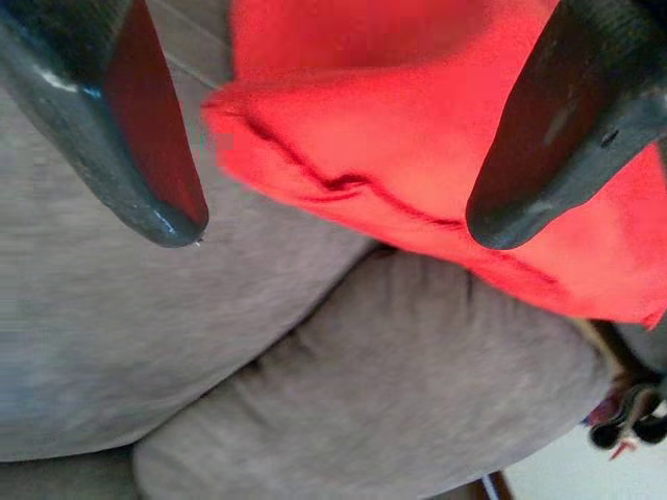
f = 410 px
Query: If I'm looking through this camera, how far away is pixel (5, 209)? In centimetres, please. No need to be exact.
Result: Around 21 cm.
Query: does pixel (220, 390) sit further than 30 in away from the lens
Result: No.
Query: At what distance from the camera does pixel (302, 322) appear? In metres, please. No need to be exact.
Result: Around 0.36 m.
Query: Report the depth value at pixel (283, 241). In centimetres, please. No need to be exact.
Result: About 30 cm.
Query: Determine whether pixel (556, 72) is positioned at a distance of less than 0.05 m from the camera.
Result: No.
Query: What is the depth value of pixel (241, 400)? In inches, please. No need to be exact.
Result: Approximately 16 in.
